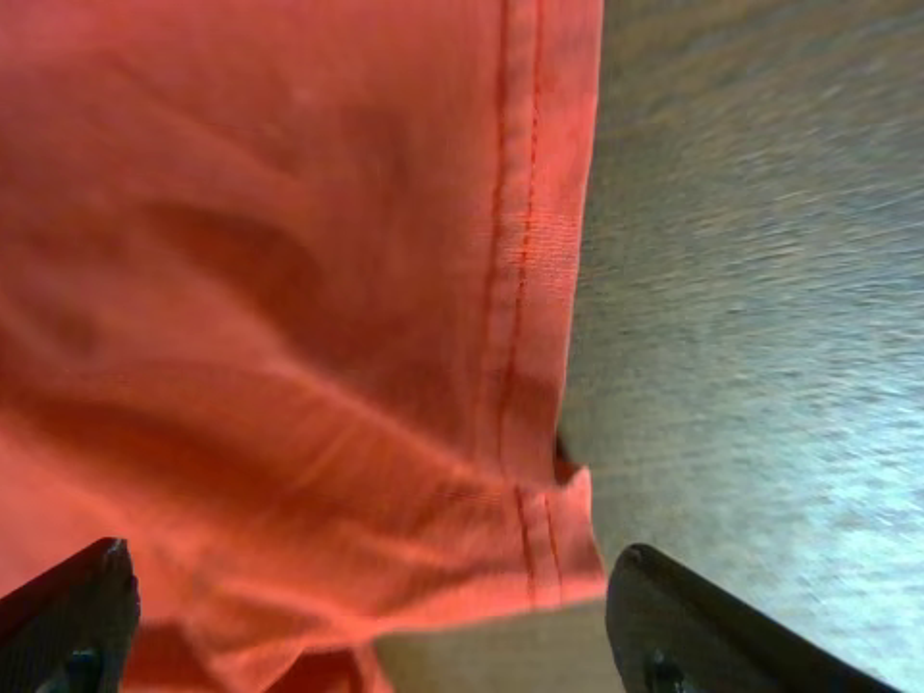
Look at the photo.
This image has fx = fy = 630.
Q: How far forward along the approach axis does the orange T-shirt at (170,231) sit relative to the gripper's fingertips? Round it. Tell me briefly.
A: Around 2in to go.
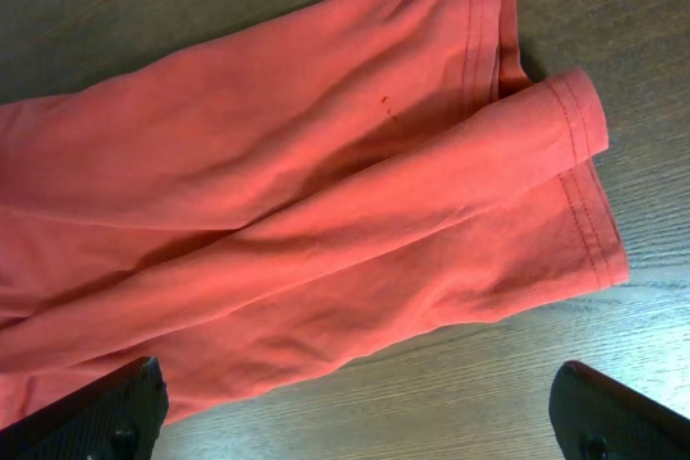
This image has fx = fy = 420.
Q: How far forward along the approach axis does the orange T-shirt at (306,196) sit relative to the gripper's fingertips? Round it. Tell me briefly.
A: Around 7in to go.
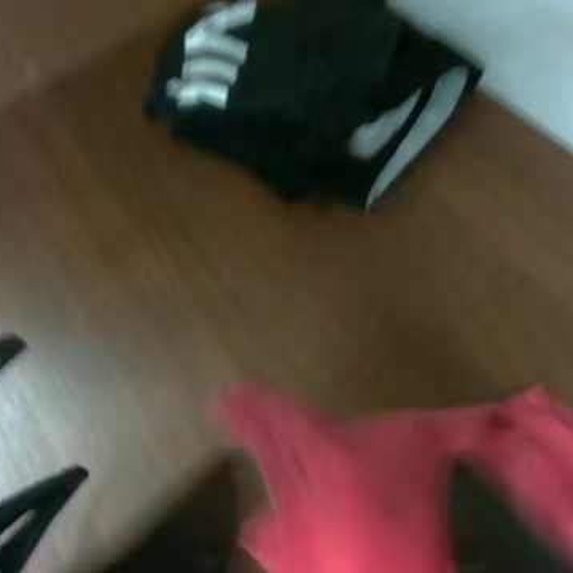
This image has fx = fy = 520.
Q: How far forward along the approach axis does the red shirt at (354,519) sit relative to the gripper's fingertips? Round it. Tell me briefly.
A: Around 9in to go.
